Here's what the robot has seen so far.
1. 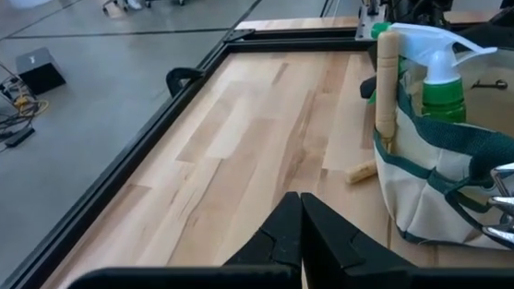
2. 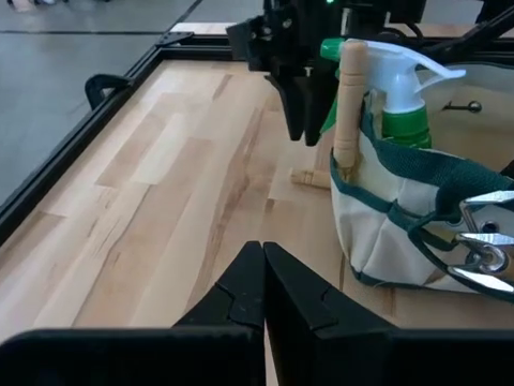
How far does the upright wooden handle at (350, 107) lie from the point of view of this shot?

9.2 inches

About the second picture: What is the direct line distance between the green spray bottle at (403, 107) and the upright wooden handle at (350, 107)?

1.3 inches

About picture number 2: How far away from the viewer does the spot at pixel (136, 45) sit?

111.9 inches

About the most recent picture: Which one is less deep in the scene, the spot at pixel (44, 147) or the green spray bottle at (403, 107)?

the green spray bottle at (403, 107)

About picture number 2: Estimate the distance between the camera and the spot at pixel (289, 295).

2.9 inches

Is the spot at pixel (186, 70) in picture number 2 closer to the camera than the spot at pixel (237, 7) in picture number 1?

yes

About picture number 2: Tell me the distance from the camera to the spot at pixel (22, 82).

100.2 inches

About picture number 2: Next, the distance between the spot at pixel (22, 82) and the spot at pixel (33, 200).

109.5 inches

